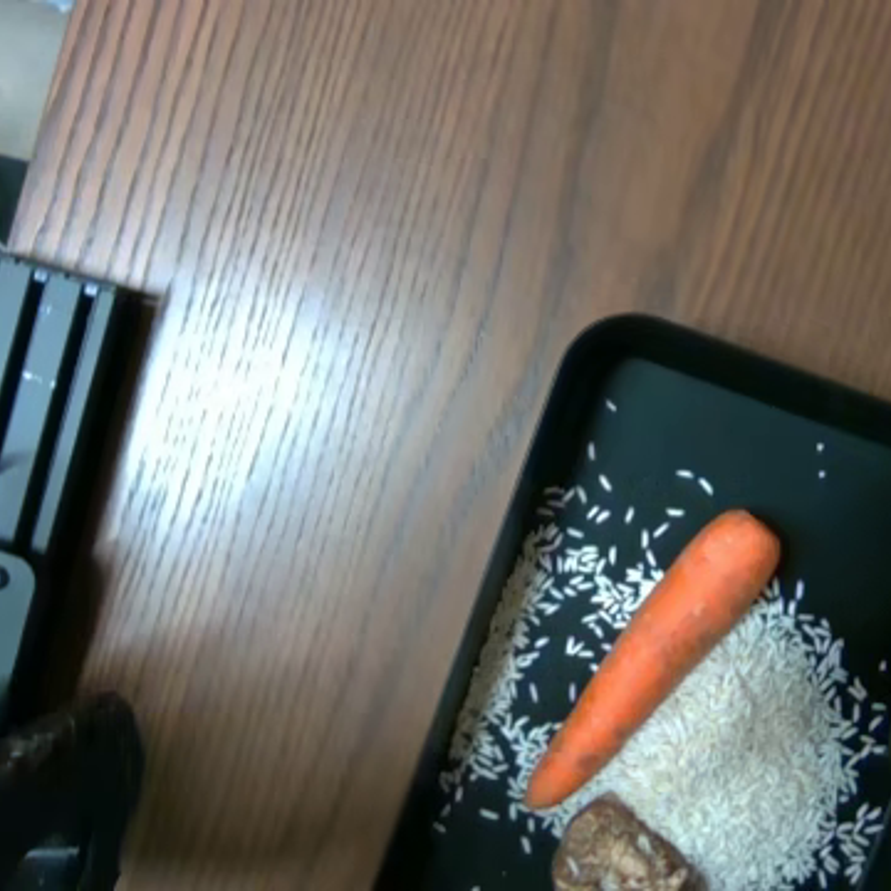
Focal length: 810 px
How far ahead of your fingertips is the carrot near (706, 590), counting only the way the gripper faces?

roughly 15.7 cm

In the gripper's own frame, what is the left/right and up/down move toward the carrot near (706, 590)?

6.5 cm to the right, 9.4 cm down

